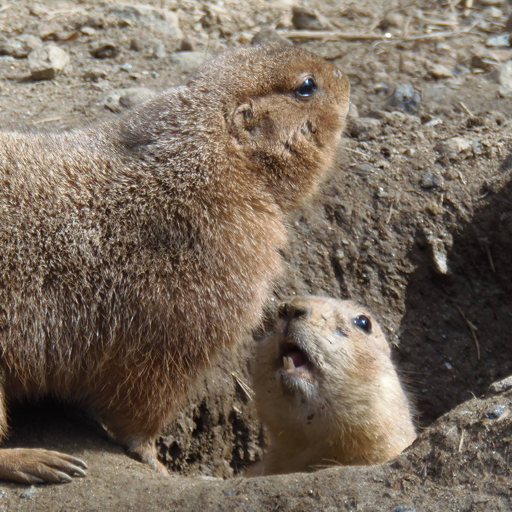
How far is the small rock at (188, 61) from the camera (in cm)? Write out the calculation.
Endpoints: (170, 56), (211, 56)
True size ≈ 2.3 cm
Apparent size = 211 - 170 = 41 px
Focal length ≈ 7070 px
Depth = focal length × true size / apparent size = 7070 × 2.3 / 41 = 396.6 cm
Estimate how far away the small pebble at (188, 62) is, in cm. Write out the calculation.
Endpoints: (170, 57), (211, 56)
True size ≈ 2.3 cm
Apparent size = √((211 - 170)² + (57 - 56)²) = 41 px
Depth = focal length × true size / apparent size = 7070 × 2.3 / 41 = 396.6 cm
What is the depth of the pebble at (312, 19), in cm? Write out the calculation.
Endpoints: (292, 22), (330, 23)
True size ≈ 2.2 cm
Apparent size = √((330 - 292)² + (23 - 22)²) = 38 px
Depth = focal length × true size / apparent size = 7070 × 2.2 / 38 = 409.3 cm
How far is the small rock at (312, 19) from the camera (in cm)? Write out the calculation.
Endpoints: (292, 22), (331, 24)
True size ≈ 2.3 cm
Apparent size = √((331 - 292)² + (24 - 22)²) = 39 px
Depth = focal length × true size / apparent size = 7070 × 2.3 / 39 = 416.9 cm
